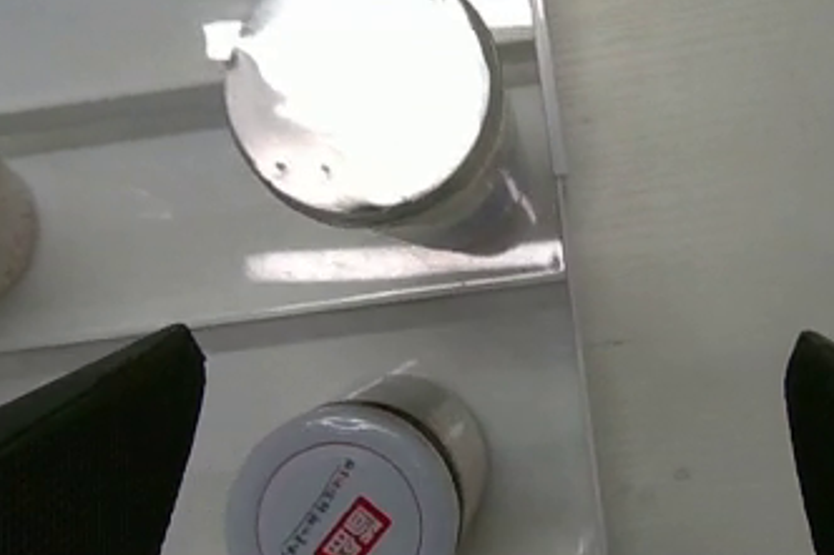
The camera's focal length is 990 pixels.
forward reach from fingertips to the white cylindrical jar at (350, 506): 2.7 cm
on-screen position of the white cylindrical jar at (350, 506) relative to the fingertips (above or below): below
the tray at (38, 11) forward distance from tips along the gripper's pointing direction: 21.4 cm
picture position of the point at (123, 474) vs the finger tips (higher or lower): lower
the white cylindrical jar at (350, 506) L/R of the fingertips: left
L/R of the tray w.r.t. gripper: left
